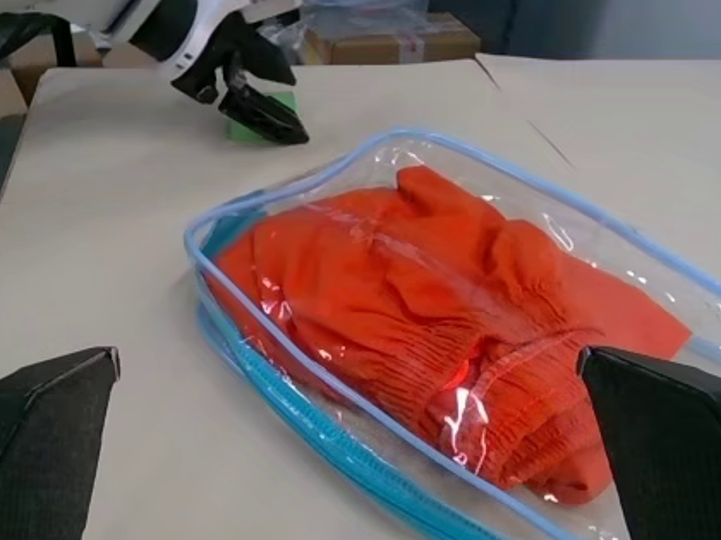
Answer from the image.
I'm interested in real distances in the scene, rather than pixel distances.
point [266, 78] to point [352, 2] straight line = 61 cm
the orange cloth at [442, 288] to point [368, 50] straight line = 82 cm
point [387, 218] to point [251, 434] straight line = 13 cm
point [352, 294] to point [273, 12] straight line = 23 cm
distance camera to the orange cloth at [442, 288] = 30 cm
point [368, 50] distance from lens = 104 cm
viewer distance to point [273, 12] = 43 cm
